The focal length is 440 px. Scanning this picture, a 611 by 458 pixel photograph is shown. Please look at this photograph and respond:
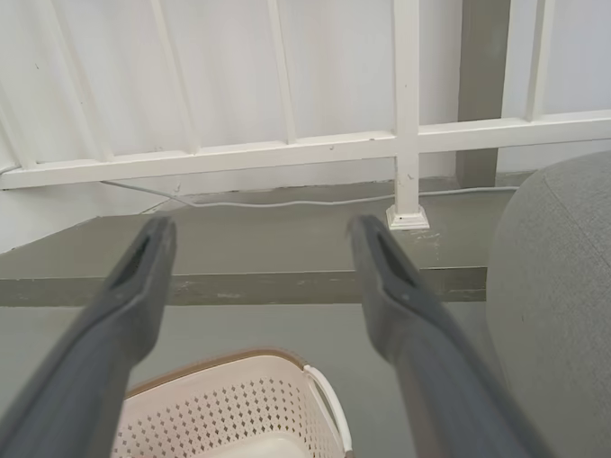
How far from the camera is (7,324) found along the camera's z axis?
84.5 cm

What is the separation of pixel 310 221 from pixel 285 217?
0.062 m

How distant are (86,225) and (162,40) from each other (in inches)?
20.68

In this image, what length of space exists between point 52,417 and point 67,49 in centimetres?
85.0

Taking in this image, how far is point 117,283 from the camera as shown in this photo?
0.085 meters

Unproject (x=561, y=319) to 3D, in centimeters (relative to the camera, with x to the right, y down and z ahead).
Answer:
(20.4, 7.2, 38.9)

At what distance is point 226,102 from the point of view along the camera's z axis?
1.010m

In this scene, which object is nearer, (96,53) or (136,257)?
(136,257)

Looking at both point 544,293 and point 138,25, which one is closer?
point 544,293

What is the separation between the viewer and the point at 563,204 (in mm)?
440

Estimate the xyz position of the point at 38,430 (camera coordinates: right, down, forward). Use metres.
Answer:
(-0.037, 0.028, 0.059)

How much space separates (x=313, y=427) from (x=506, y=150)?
72.5cm

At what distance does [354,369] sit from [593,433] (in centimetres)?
38.5

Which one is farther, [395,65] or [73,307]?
[73,307]

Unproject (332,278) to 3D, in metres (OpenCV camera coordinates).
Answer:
(0.044, 0.085, 0.784)

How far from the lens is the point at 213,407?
0.564m

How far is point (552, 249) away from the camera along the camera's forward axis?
1.395 ft

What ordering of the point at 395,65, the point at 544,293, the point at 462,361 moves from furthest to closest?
the point at 395,65
the point at 544,293
the point at 462,361

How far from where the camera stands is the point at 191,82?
3.245 ft

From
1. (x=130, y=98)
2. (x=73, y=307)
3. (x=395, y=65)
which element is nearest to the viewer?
(x=395, y=65)

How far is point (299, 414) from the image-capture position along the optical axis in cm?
57.0

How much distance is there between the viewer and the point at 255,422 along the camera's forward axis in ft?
1.936

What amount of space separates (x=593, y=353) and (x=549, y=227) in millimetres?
132
